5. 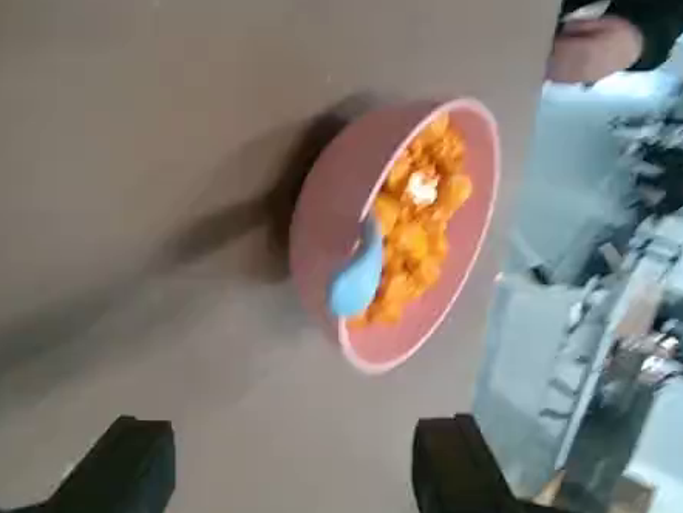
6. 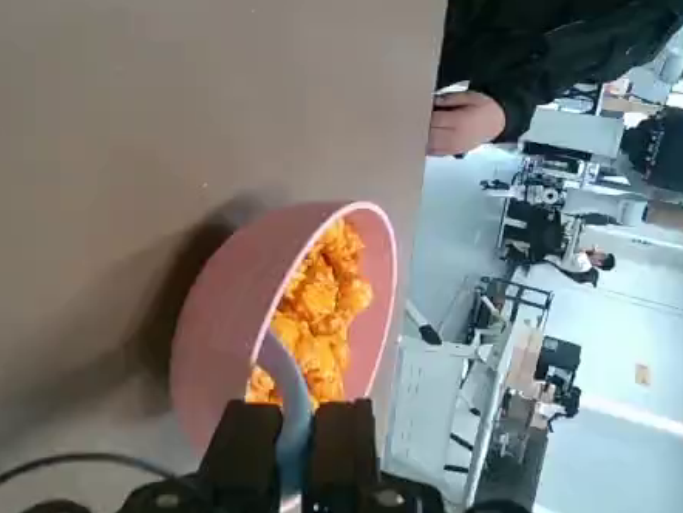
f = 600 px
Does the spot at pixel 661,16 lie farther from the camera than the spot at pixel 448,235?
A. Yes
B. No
B. No
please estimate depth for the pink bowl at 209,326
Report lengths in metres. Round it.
0.2 m
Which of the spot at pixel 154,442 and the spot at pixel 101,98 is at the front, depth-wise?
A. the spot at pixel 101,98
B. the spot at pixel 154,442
A. the spot at pixel 101,98
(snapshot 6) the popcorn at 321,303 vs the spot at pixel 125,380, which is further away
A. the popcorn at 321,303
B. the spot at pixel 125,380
A. the popcorn at 321,303
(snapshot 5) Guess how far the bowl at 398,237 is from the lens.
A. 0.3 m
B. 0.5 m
A. 0.3 m
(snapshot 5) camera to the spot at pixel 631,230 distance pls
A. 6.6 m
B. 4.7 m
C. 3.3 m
A. 6.6 m
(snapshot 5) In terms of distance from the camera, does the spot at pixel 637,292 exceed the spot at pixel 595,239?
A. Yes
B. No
B. No
